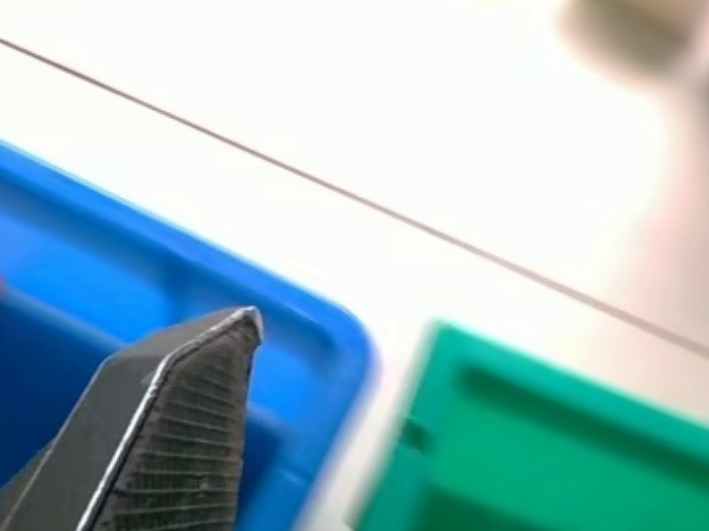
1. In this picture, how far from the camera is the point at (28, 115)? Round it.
The point at (28, 115) sits about 0.31 metres away.
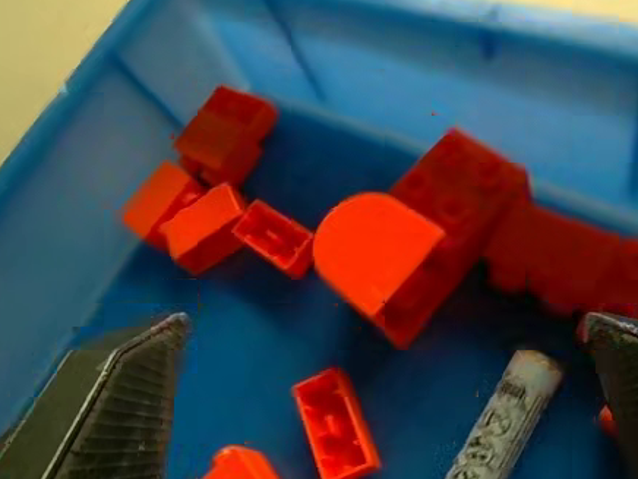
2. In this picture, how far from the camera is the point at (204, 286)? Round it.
The point at (204, 286) sits about 0.22 metres away.
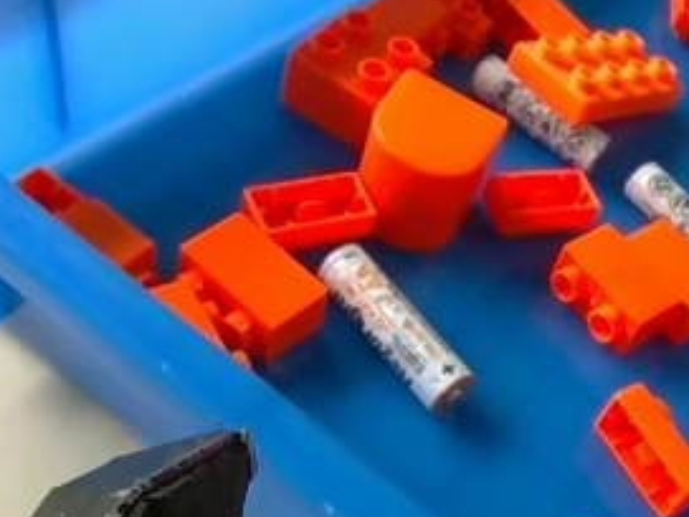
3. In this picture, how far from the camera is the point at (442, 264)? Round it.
The point at (442, 264) sits about 0.26 metres away.
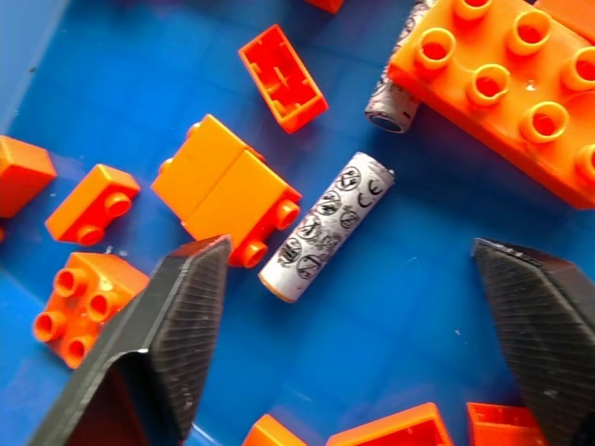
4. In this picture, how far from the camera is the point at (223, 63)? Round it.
The point at (223, 63) sits about 0.13 metres away.
